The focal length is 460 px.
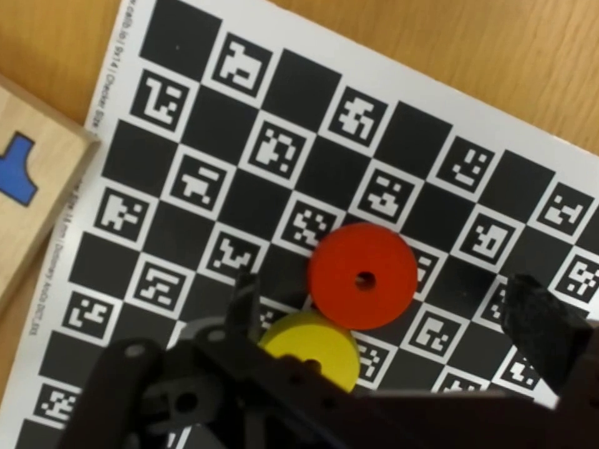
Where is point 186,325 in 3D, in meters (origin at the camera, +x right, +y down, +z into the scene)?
(-0.041, 0.036, 0.165)

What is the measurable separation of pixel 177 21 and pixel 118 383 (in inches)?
4.04

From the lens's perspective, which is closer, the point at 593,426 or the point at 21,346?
the point at 593,426

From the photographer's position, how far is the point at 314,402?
0.09 meters

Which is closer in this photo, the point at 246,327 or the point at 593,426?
the point at 593,426

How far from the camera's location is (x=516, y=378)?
177 mm

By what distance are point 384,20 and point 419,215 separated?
2.57 inches

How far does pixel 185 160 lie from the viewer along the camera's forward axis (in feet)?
0.49

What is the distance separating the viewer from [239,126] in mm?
146

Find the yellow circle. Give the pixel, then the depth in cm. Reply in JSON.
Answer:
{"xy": [332, 349], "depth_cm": 15.8}

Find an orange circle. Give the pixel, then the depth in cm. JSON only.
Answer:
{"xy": [364, 275], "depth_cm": 15.7}

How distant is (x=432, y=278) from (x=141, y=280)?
0.10m

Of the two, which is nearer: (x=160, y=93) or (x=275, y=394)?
(x=275, y=394)

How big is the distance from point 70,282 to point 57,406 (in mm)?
51

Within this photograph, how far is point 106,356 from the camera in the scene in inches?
4.14

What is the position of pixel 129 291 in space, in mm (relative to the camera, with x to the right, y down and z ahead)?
(-60, 24, 160)

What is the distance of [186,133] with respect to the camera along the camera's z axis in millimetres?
146

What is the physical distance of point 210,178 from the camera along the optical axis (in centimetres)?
15.0

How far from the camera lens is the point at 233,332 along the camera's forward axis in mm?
116
